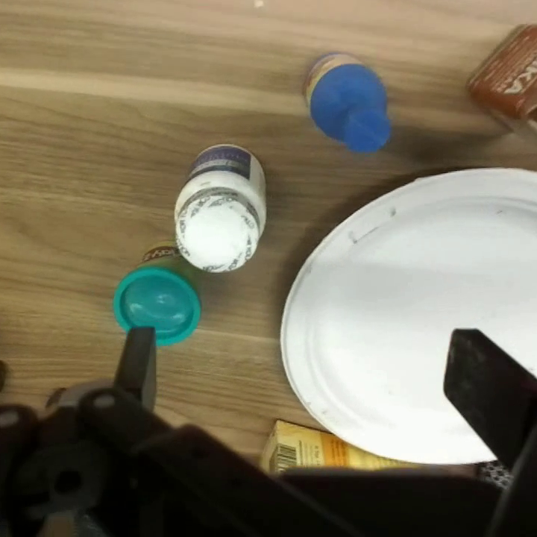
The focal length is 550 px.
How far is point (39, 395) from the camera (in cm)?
42.7
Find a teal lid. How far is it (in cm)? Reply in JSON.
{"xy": [156, 303], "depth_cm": 31.4}
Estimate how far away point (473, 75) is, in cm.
29.0
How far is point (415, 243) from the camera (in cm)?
33.4
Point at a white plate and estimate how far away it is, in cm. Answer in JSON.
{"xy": [494, 250], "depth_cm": 33.0}
